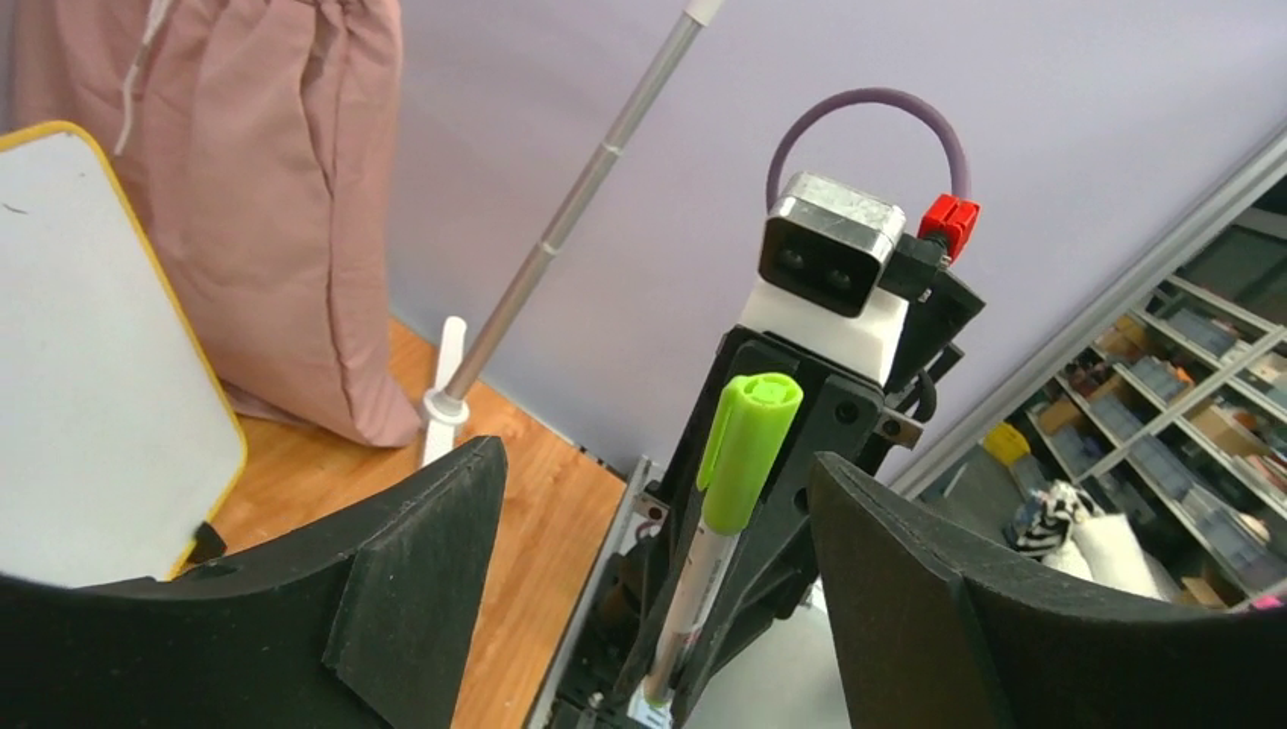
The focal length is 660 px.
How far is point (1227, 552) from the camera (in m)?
3.87
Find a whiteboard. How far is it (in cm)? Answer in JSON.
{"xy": [122, 444], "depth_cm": 41.1}
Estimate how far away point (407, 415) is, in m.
0.69
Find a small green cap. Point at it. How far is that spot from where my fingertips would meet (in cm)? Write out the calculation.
Where the fingertips would meet: at (651, 453), depth ~ 14.9 cm
Small green cap: at (762, 398), depth ~ 12.4 cm
Forward = object depth - fingertip depth = 12.4 - 14.9 = -2.5 cm
Right of the fingertips ~ 2.1 cm
Down from the fingertips ~ -1.3 cm
Distance = sqrt(forward**2 + right**2 + down**2) = sqrt((-2.5)**2 + 2.1**2 + (-1.3)**2) = 3.5 cm
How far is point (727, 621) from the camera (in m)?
0.20
